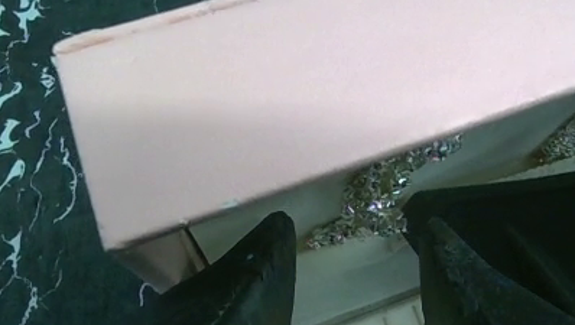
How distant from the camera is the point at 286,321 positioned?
5.25 inches

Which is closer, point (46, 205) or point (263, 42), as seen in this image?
point (263, 42)

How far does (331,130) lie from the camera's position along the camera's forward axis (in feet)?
0.324

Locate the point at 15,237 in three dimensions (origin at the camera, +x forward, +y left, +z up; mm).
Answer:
(304, 124, -34)

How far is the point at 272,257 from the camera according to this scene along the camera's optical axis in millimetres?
116

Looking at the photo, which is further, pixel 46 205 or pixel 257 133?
pixel 46 205

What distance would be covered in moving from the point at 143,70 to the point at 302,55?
25 mm

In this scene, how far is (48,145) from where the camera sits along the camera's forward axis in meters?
0.310

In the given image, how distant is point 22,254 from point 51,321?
0.109ft

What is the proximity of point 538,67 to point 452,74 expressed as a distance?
0.59 inches

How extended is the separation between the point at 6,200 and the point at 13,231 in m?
0.015

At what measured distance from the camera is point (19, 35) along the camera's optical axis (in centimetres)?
31.6

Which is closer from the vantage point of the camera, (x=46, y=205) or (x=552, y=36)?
(x=552, y=36)

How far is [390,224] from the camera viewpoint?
0.186 meters

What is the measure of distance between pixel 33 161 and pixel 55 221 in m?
0.030

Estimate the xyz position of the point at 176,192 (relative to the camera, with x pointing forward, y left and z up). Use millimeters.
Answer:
(96, 16, -4)

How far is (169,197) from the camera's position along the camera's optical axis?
0.313ft

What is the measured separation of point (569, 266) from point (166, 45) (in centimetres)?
10.0

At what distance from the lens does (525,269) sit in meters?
0.144

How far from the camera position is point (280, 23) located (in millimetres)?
104

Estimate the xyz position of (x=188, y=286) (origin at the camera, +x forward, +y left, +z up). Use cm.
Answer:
(10.1, 1.5, -2.0)
